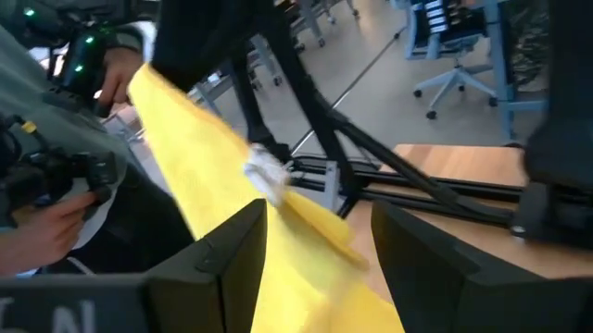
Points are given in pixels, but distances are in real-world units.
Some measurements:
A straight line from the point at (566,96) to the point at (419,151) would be 39.0 cm long.
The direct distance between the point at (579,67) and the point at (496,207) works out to 24.2 cm.
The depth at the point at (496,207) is 47.1 cm.
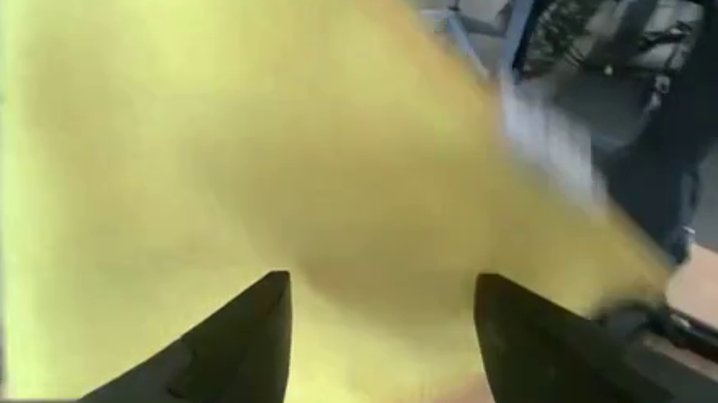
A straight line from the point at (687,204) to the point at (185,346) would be 40.1 cm long.
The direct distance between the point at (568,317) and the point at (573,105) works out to 193.0 cm.
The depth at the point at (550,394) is 7.5 cm.
